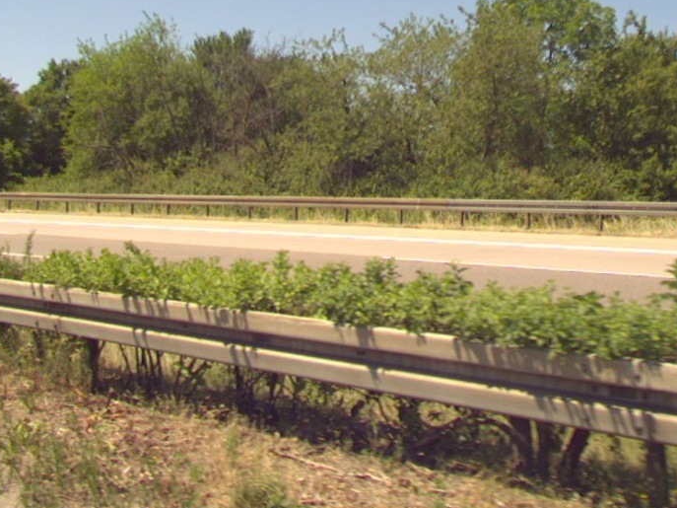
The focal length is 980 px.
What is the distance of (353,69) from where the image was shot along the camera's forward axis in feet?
128

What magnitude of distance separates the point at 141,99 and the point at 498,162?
22.4 metres

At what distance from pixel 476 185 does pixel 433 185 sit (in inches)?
76.5

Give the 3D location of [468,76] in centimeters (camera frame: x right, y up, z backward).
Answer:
(568, 755, -4251)

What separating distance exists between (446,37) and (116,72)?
67.2 ft

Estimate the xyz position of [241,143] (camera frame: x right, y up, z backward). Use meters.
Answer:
(-4.83, 5.41, -49.16)

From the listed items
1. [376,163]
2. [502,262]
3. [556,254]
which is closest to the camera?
[502,262]

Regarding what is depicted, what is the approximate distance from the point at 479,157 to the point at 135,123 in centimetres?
2412

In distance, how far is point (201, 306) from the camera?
11.8 metres

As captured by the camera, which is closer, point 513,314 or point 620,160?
point 513,314

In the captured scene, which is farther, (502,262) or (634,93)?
(634,93)

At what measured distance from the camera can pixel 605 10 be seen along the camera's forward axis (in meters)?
49.2

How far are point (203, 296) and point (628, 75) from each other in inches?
1564

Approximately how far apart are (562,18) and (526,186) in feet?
52.6

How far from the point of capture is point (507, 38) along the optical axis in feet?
131

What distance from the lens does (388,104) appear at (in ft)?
129

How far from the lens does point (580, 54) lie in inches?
1834

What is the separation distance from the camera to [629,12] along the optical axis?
4875cm

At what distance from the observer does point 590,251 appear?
62.0 feet

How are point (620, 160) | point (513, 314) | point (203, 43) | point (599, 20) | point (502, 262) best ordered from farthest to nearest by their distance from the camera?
point (203, 43), point (599, 20), point (620, 160), point (502, 262), point (513, 314)

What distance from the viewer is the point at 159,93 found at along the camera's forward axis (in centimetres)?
4852

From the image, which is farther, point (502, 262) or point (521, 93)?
point (521, 93)

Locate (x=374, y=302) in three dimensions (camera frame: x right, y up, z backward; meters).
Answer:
(0.44, -0.55, -12.03)
